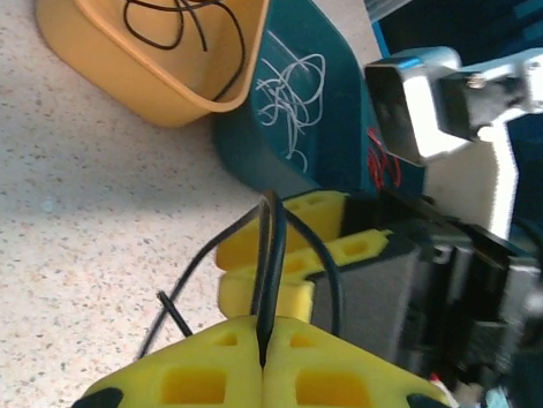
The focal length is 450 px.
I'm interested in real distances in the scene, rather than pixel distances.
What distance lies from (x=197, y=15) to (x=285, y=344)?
16.56 inches

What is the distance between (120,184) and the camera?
31.7cm

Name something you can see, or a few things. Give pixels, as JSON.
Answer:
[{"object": "white cable", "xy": [292, 98]}, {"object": "thin black cable", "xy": [276, 250]}]

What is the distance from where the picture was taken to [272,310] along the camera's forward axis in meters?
0.088

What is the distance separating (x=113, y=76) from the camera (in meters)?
0.301

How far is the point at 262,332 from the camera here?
83mm

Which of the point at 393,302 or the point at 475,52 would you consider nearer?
the point at 393,302

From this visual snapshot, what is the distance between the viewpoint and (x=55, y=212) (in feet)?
0.902

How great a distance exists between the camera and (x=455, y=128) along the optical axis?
16.3 cm

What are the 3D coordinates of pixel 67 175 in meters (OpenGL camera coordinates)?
(-0.133, 0.019, -0.288)

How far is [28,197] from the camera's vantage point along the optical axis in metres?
0.265

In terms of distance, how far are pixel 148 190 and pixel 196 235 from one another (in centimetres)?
5.3

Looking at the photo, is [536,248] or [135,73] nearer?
[536,248]

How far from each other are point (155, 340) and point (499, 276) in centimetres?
22.5

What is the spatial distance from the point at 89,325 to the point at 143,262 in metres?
0.057

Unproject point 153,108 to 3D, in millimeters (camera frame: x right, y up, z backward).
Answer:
(-87, 70, -326)

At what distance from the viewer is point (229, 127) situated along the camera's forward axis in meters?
0.374

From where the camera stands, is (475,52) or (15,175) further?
(475,52)
